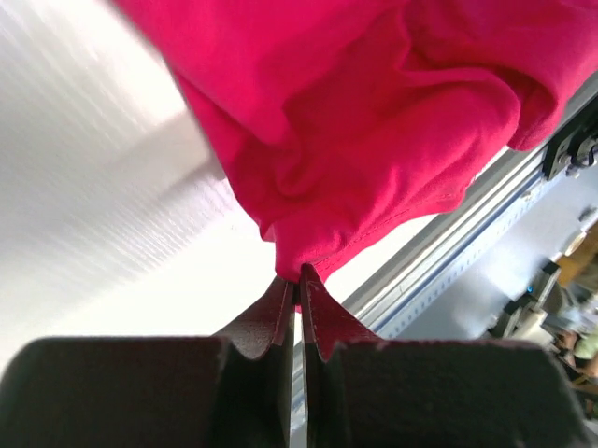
Prompt: How far does the point at <276, 172> lie from the point of view of this shot in inches? Just the number.
Response: 6.4

Prompt: Of the point at <327, 23> and the point at <409, 315>, is the latter farther from the camera?
Response: Yes

Prompt: Give me the depth of the point at <260, 21>. Report lengths in inches. Just the number.
Response: 5.1

Prompt: Work out how far the point at <432, 35> is from the camera's viewpoint. Report lengths in inches. Just the number.
Response: 6.2

Prompt: What's the depth of the point at <505, 163> in this frame in inches? Just the number.
Response: 13.7

Prompt: In this photo, does the point at <21, 176> lie less than 2 inches from the point the shot was taken from?
Response: No

Prompt: Determine the distance from the point at <260, 21> to the point at <21, 176>. Report lengths in inches. Just the number.
Response: 3.9

